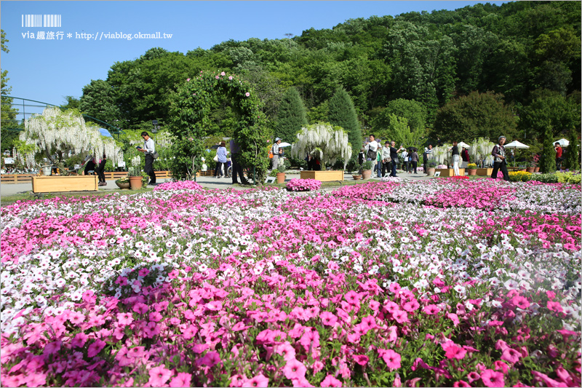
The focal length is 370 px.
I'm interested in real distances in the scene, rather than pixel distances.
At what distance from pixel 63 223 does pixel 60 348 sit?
3.69 meters

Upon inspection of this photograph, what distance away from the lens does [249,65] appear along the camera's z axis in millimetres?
52562

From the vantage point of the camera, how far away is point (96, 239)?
13.2 feet

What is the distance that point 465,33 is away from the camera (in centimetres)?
5894

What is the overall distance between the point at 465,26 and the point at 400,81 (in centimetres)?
1346

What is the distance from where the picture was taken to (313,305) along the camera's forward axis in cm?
227

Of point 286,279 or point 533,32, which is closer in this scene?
point 286,279

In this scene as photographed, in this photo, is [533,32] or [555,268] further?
[533,32]

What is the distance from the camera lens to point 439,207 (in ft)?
23.2

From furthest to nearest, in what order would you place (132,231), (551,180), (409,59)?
(409,59) → (551,180) → (132,231)

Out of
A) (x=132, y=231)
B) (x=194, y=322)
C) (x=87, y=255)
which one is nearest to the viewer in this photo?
(x=194, y=322)

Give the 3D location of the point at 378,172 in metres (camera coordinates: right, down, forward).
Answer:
(3.99, -0.96, 16.62)

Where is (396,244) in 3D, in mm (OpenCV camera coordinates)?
(1030, 499, 3578)

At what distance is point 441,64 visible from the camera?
59.4 m

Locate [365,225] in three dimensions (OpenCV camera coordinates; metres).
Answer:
(0.92, 0.39, 4.50)

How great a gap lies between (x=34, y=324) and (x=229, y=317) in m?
1.13

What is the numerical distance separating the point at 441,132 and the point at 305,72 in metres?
22.9

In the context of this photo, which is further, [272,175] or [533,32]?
[533,32]

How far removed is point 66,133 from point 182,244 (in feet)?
35.8

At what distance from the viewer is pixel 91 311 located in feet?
7.59

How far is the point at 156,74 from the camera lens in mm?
54938

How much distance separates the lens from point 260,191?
944 centimetres

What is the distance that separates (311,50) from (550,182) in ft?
202
